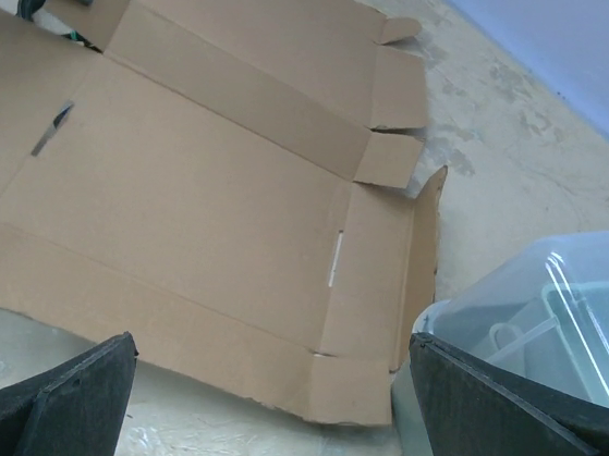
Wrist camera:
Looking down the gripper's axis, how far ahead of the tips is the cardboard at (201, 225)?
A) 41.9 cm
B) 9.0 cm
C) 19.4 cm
C)
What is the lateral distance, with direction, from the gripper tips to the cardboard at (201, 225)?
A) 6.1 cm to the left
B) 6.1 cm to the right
A)
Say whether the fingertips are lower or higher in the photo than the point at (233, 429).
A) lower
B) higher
B)
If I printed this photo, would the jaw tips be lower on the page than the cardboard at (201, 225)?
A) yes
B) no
A)
